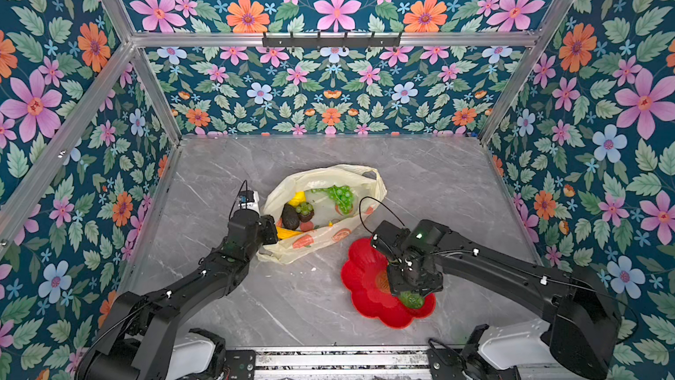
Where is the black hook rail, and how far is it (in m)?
(319, 42), 0.939 m
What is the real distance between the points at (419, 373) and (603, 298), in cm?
46.0
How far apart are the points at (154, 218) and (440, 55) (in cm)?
105.5
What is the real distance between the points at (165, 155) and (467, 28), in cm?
110.7
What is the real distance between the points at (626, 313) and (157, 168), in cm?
136.5
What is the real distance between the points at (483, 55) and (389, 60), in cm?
29.0
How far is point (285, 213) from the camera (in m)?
0.967
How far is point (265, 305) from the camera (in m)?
0.851
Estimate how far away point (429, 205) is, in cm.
104.1
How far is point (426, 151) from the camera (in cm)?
119.0
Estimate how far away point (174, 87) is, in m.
1.098
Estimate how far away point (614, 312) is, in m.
0.448
